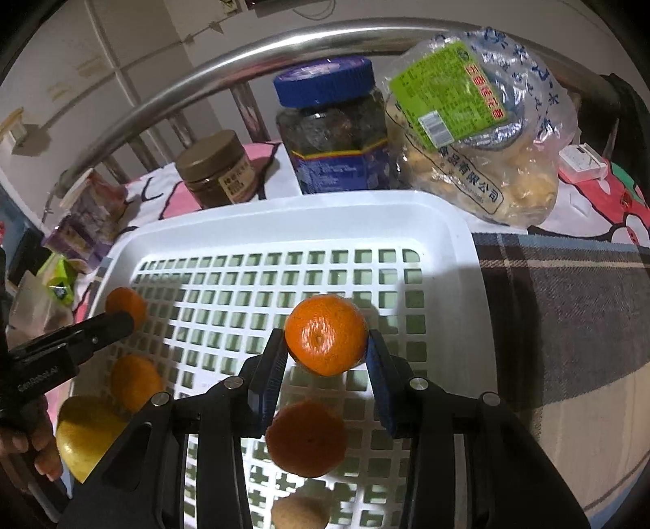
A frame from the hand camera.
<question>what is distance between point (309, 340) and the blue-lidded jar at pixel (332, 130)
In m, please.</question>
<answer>Close to 0.113 m.</answer>
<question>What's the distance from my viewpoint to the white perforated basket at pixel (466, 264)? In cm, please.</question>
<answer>Depth: 11.8 cm.</answer>
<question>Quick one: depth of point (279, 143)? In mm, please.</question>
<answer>About 304 mm from the camera.</answer>
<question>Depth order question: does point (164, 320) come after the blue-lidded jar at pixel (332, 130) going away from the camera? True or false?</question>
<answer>True.</answer>
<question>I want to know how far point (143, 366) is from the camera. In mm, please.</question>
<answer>I'd estimate 127 mm.</answer>
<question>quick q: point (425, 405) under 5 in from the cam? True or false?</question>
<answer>True.</answer>
